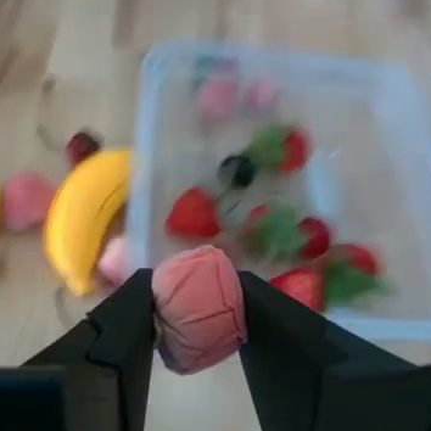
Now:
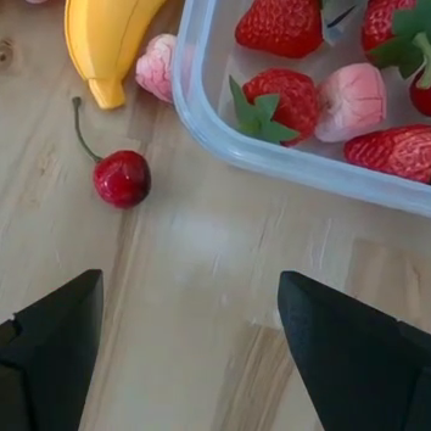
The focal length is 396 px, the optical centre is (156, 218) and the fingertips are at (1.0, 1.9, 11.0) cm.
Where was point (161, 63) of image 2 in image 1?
[116, 259]
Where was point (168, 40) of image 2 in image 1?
[118, 242]
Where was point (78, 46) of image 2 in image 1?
[57, 253]
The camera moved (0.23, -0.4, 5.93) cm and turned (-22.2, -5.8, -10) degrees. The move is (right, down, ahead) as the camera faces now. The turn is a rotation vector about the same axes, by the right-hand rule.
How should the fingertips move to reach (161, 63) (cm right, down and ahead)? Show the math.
Same point in image 1: (116, 259)
Lens distortion: small
Without the rotation = (116, 259) rotated by (22.2, 5.8, 10) degrees = (163, 99)
Shift in y = 99 - 63 = 36 px
Pixels from centre = 99 - 218 = -119 px
Depth = (focal length * move down - pixels from centre * move ahead) / shift = (396 * (-0.4) - (-119) * 5.93) / 36 = (-158.4 - (-705.67)) / 36 = 547.27 / 36 = 15.2 cm
Right of the camera = (x - centre x) * depth / focal length = (161 - 156) * 15.2 / 396 = 0.2 cm
Down from the camera = (y - centre y) * depth / focal length = (63 - 218) * 15.2 / 396 = -5.9 cm
From the fingertips = (right, down, depth) - fingertips = (0.2, -5.9, 15.2) - (1.0, 1.9, 11.0) = (-0.8, -7.8, 4.2) cm
Would closing now pinch that exact spot? no
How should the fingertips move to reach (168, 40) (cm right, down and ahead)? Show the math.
Same point in image 1: (118, 242)
Lens distortion: small
Without the rotation = (118, 242) rotated by (22.2, 5.8, 10) degrees = (168, 81)
Shift in y = 81 - 40 = 41 px
Pixels from centre = 81 - 218 = -137 px
Depth = (focal length * move down - pixels from centre * move ahead) / shift = (396 * (-0.4) - (-137) * 5.93) / 41 = (-158.4 - (-812.41)) / 41 = 654.01 / 41 = 16.0 cm
Right of the camera = (x - centre x) * depth / focal length = (168 - 156) * 16.0 / 396 = 0.5 cm
Down from the camera = (y - centre y) * depth / focal length = (40 - 218) * 16.0 / 396 = -7.2 cm
From the fingertips = (right, down, depth) - fingertips = (0.5, -7.2, 16.0) - (1.0, 1.9, 11.0) = (-0.5, -9.1, 5.0) cm
Would closing now pinch that exact spot? no
